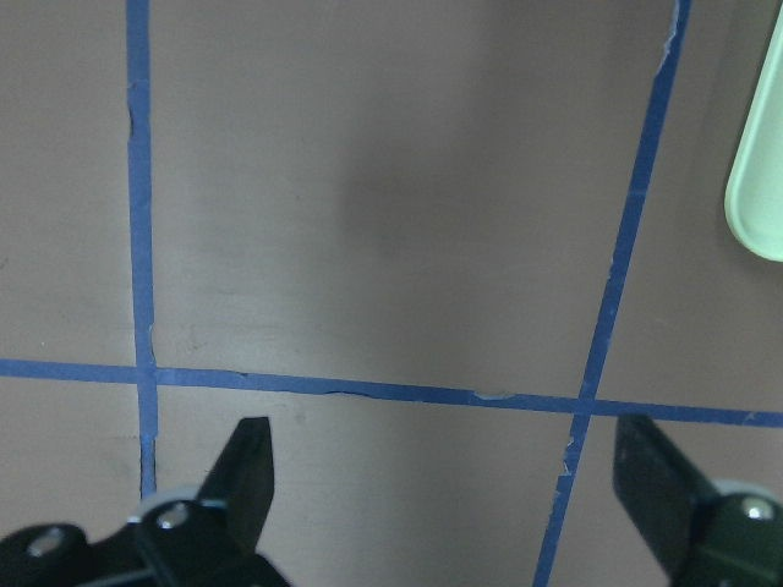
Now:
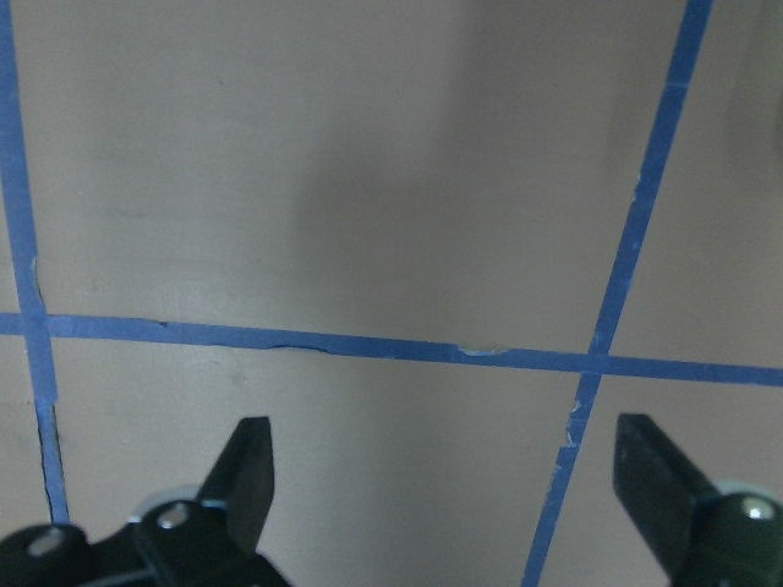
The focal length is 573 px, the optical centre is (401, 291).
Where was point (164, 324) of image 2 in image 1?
[245, 375]
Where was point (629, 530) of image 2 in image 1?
[621, 549]
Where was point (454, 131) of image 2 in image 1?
[469, 229]
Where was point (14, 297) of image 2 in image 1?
[132, 354]
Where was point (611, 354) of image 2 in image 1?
[597, 398]
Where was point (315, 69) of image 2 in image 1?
[366, 186]
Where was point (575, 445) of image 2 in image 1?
[571, 474]
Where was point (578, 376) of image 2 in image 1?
[571, 416]
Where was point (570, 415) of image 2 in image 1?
[566, 448]
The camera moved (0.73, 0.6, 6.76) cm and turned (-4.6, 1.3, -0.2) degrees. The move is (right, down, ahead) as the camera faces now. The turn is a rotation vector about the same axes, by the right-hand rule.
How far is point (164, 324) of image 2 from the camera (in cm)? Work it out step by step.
In image 1: (245, 375)
Lens distortion: small
With the camera's turn undone = (245, 375) rotated by (4.6, -1.3, 0.2) degrees = (232, 328)
Parallax in x = 232 - 164 = 68 px
Pixels from centre = 232 - 401 = -169 px
Depth = (focal length * move right - pixels from centre * move ahead) / parallax = (573 * 0.73 - (-169) * 6.76) / 68 = (418.29 - (-1142.44)) / 68 = 1560.73 / 68 = 23.0 cm
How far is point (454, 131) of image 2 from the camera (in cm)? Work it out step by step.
In image 1: (469, 229)
Lens distortion: small
With the camera's turn undone = (469, 229) rotated by (4.6, -1.3, 0.2) degrees = (457, 182)
Parallax in y = 182 - 131 = 51 px
Pixels from centre = 182 - 291 = -109 px
Depth = (focal length * move down - pixels from centre * move ahead) / parallax = (573 * 0.6 - (-109) * 6.76) / 51 = (343.8 - (-736.84)) / 51 = 1080.64 / 51 = 21.2 cm
